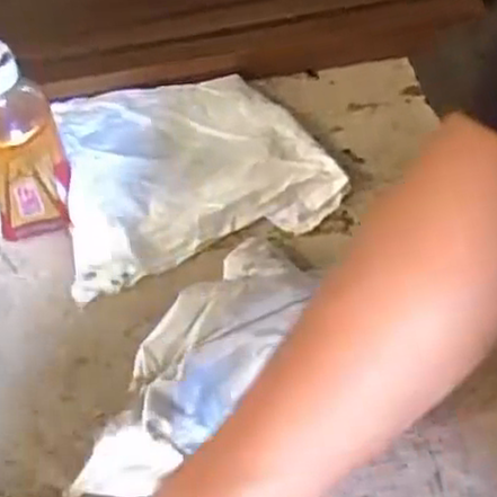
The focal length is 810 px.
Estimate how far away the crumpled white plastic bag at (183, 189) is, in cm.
53.9
